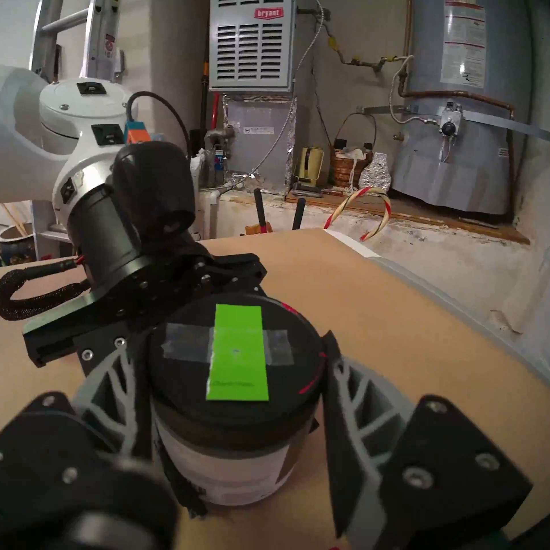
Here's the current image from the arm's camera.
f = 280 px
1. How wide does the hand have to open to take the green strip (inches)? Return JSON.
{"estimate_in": 0.8}
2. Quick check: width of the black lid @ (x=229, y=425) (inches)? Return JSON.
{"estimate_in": 2.4}
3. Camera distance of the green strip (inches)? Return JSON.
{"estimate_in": 3.7}
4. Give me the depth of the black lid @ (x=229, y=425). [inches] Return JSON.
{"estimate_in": 3.2}
